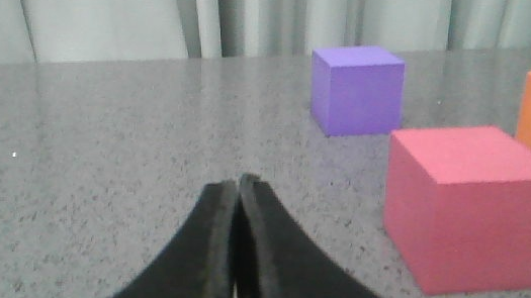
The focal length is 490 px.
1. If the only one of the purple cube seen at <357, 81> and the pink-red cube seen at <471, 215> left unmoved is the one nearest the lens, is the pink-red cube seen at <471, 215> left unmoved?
Yes
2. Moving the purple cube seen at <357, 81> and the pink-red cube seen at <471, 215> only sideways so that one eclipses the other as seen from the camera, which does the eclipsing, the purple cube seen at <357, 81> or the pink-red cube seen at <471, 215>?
The pink-red cube
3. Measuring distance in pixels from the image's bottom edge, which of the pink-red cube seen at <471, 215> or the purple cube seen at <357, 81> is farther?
The purple cube
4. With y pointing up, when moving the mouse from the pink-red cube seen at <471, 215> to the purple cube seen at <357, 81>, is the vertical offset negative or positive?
Positive
